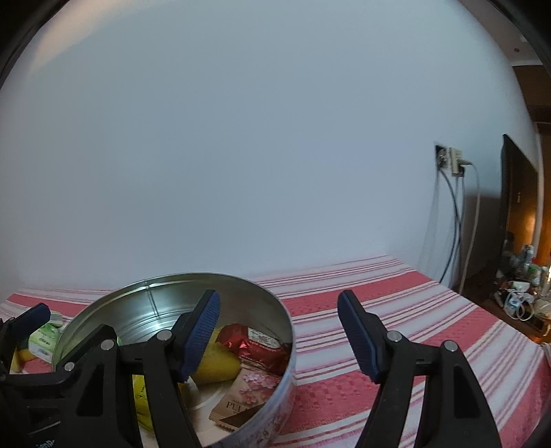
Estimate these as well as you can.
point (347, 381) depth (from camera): 18.0 centimeters
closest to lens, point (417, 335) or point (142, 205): Point (417, 335)
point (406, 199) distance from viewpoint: 45.4 centimeters
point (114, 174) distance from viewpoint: 30.6 centimeters
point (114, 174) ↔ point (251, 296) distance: 34.2 centimeters
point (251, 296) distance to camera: 22.7 centimeters
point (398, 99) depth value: 37.9 centimeters
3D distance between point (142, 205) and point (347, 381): 42.0 centimeters
